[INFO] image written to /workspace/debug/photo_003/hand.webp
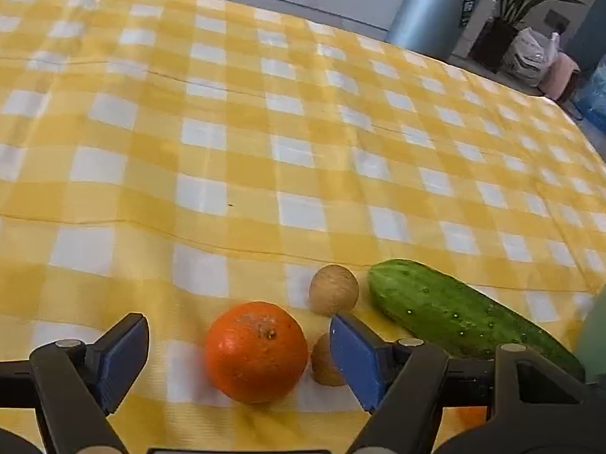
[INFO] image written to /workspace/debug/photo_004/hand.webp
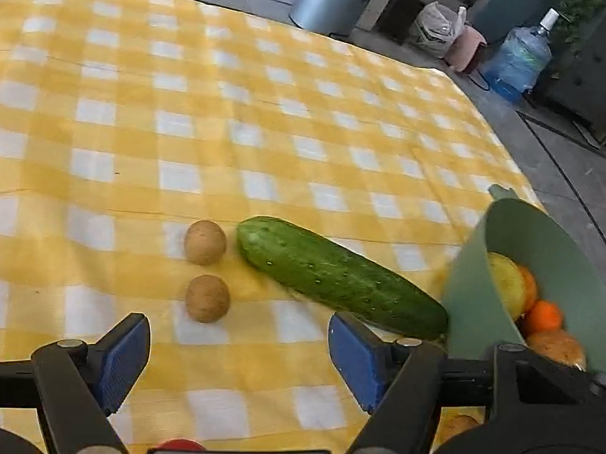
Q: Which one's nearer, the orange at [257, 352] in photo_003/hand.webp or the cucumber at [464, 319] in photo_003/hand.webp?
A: The orange
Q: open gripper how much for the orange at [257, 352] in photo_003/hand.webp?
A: Approx. 4.4 cm
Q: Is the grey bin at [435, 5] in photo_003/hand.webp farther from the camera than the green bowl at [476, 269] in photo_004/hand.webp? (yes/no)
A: Yes
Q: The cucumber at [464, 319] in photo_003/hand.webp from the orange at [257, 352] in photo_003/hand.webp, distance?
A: Approx. 11.6 cm
